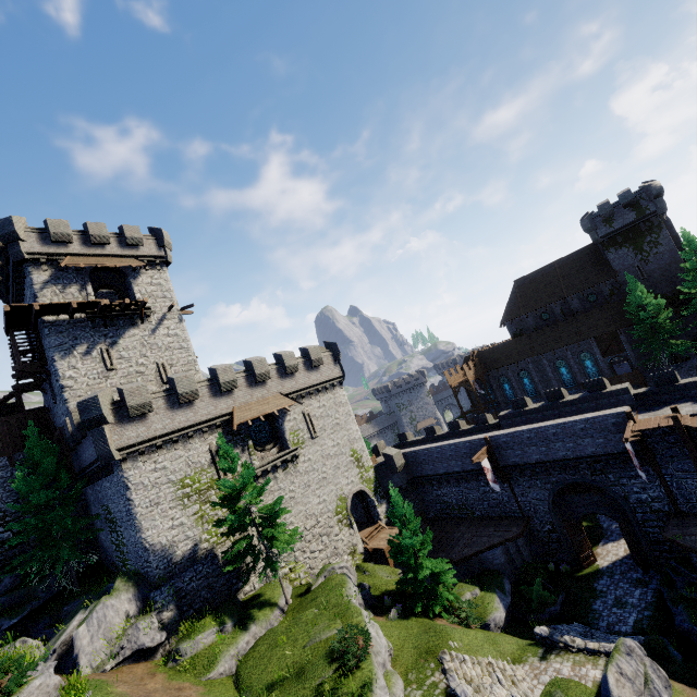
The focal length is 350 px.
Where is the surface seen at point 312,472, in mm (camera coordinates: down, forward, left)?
(10269, 28953, 3031)

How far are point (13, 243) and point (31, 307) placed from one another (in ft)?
19.0

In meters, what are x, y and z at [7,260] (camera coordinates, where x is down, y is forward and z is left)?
(-6.69, 26.61, 26.07)

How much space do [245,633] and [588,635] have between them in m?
18.2

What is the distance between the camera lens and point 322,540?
26969mm

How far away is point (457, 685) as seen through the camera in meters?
15.3

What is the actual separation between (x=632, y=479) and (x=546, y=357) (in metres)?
27.1

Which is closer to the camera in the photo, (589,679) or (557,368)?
(589,679)

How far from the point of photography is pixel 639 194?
40719mm

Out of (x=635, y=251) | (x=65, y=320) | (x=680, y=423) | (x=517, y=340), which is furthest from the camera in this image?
(x=517, y=340)

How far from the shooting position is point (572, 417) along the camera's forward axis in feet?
82.7

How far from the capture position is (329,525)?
28031 mm

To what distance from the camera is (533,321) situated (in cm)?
5094

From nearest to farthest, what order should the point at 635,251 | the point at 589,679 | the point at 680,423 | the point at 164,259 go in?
the point at 589,679, the point at 680,423, the point at 164,259, the point at 635,251

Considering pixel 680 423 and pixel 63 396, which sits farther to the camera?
pixel 63 396

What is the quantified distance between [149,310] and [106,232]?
285 inches

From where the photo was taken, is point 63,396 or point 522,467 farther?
point 522,467

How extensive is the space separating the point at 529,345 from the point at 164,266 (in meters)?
46.7

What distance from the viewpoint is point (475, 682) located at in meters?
15.8

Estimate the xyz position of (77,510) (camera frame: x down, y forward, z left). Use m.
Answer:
(13.23, 28.52, 22.14)

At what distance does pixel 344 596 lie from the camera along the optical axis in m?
19.7

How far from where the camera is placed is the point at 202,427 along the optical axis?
2408 centimetres

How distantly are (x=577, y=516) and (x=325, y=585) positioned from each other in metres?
19.7
